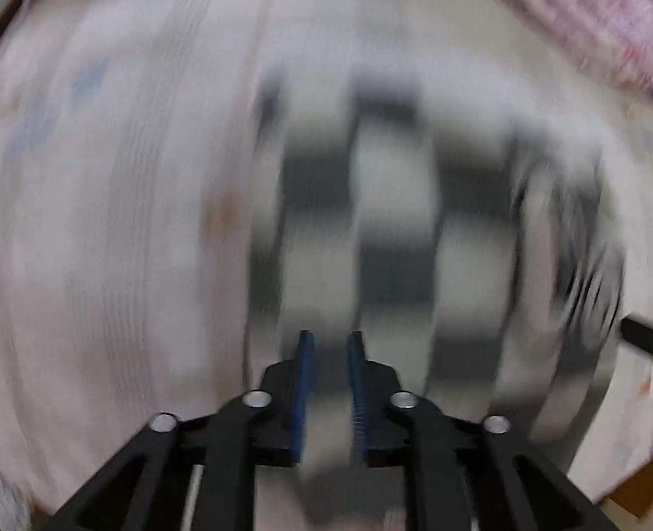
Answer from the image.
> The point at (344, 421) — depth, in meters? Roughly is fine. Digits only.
0.28
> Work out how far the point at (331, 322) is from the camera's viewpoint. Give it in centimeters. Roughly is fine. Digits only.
28
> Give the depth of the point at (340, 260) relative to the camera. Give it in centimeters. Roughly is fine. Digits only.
28
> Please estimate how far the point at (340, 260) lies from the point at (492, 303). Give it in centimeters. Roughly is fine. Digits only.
17
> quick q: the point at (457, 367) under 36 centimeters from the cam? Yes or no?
Yes
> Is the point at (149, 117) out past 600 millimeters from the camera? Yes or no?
No
